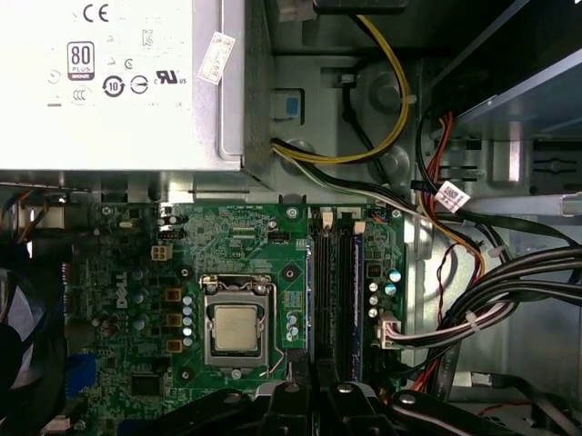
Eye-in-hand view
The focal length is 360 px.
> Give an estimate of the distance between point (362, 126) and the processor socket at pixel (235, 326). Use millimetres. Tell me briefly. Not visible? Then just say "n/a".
roughly 168mm
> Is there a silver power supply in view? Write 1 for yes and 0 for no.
1
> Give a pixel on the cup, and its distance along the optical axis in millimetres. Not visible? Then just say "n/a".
n/a
